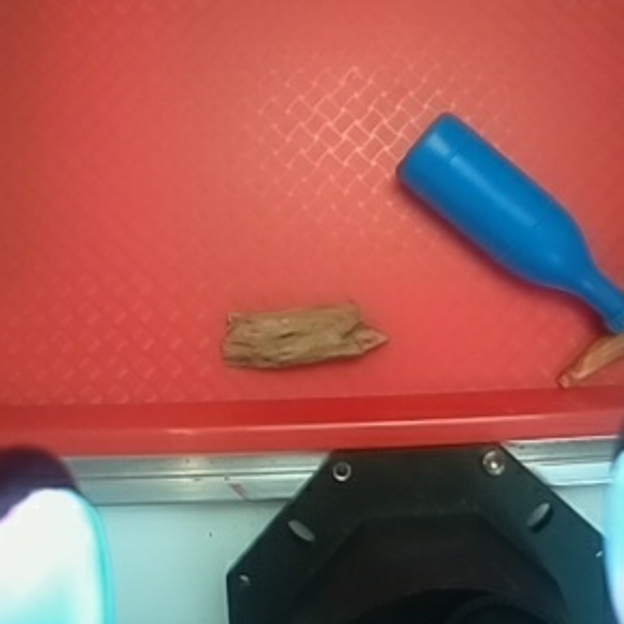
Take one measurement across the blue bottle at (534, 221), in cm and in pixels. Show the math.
Physical size ≈ 3.2 cm
Edge pixels: (501, 262), (553, 200)
Size in pixels = √((553 − 501)² + (262 − 200)²) = 81 px
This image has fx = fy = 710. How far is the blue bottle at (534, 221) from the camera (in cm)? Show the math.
Depth = focal length × physical size / size in pixels = 710 × 3.2 / 81 = 28.0 cm
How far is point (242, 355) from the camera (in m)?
0.29
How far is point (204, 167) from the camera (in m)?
0.30
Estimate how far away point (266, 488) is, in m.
0.30
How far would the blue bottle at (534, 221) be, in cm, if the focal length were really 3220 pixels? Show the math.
Depth = focal length × physical size / size in pixels = 3220 × 3.2 / 81 = 127.2 cm
